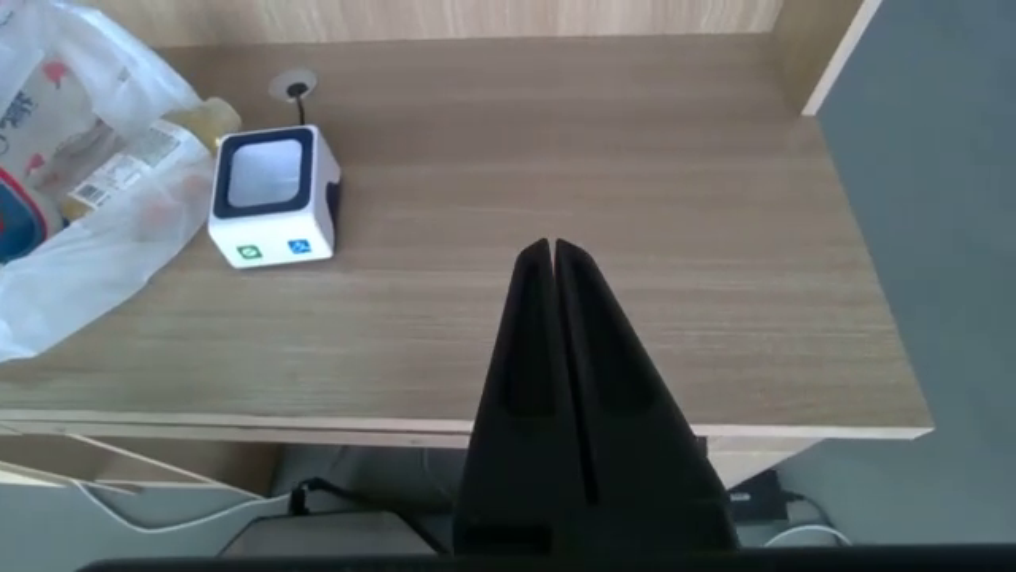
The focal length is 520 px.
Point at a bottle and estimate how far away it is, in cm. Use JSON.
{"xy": [178, 140], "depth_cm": 49.4}
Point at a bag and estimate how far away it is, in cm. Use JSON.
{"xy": [89, 86], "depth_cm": 54.6}
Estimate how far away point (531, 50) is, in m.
0.636
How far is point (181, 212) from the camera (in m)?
0.490
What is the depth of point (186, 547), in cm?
104.1
